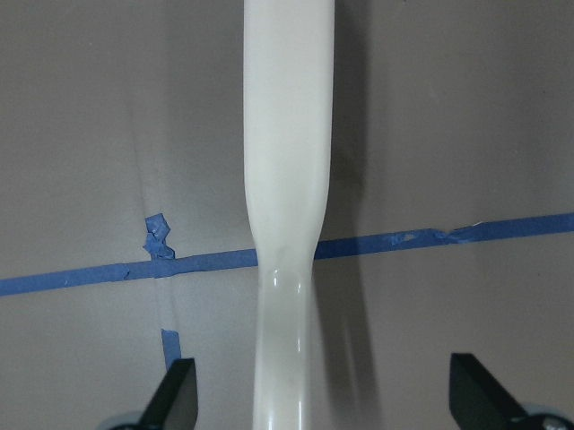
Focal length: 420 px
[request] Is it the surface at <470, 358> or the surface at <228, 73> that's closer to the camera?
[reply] The surface at <470, 358>.
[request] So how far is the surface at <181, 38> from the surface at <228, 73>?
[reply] 3.3 centimeters.
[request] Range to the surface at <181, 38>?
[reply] 23.1 centimeters.
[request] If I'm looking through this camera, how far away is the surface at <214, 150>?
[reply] 23.4 centimeters.
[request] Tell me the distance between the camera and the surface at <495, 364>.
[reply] 23.2 centimeters.
